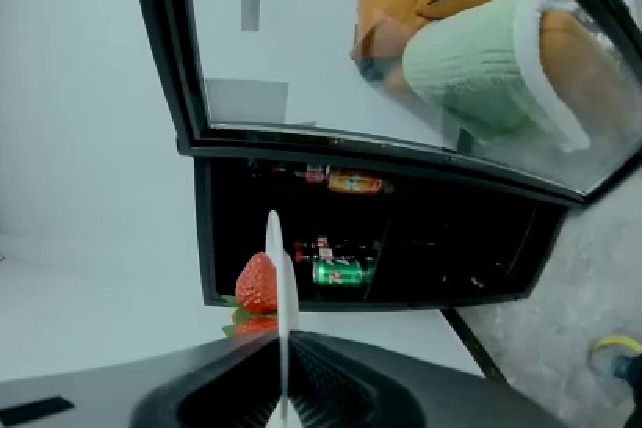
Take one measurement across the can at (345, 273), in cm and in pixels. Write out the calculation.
Actual size: about 13.3 cm
Edge pixels: (312, 273), (365, 273)
Apparent size = 365 - 312 = 53 px
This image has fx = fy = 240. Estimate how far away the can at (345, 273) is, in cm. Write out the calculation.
Depth = focal length * actual size / apparent size = 240 * 13.3 / 53 = 60.2 cm
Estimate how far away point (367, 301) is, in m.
0.53
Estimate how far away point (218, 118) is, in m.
0.32
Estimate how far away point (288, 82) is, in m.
0.29
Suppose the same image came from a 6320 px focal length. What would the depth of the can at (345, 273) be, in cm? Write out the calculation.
Depth = focal length * actual size / apparent size = 6320 * 13.3 / 53 = 1586.0 cm
